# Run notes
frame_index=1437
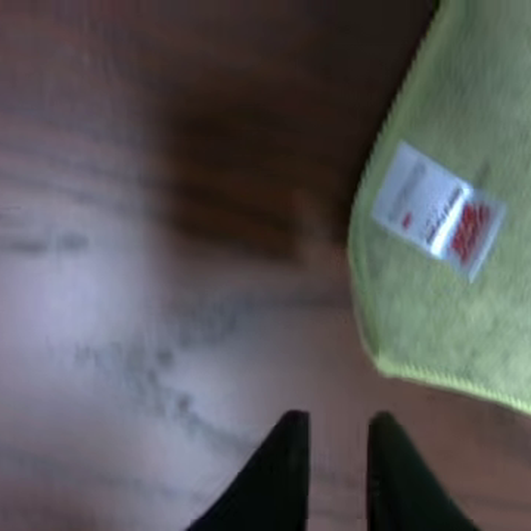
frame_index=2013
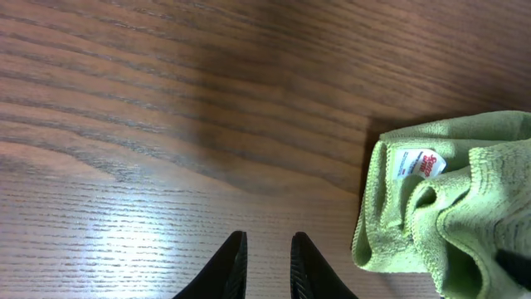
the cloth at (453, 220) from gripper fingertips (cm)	14.6
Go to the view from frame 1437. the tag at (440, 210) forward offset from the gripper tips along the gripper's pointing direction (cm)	5.7
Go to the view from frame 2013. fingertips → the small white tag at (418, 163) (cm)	12.2
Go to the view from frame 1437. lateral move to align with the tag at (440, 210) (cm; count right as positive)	+3.0
